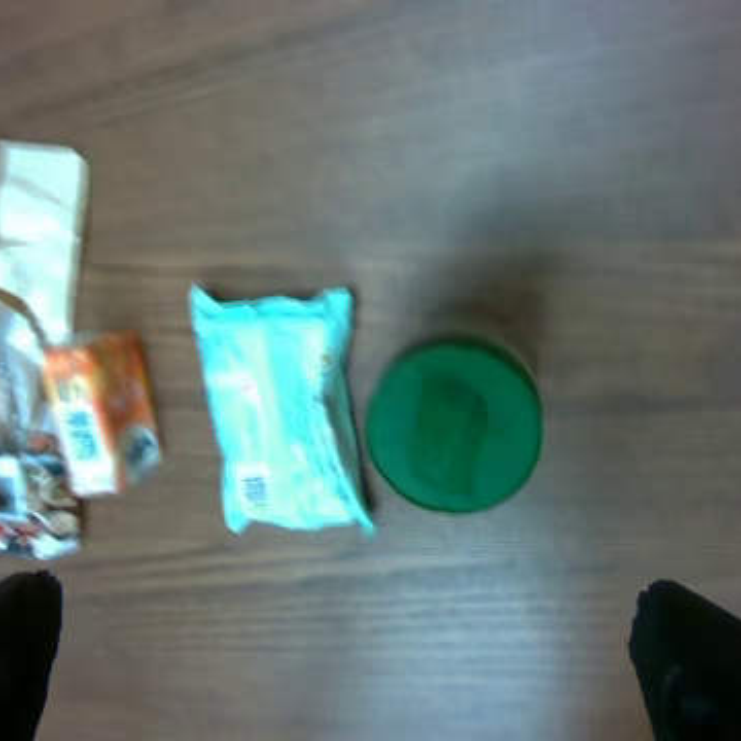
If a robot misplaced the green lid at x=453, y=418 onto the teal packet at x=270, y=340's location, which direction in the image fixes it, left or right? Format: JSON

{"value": "right"}

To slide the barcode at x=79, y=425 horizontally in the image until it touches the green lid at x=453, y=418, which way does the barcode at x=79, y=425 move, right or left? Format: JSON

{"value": "right"}

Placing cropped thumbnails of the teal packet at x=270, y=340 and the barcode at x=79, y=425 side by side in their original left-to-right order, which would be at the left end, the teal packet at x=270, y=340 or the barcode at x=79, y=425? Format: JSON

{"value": "the barcode"}

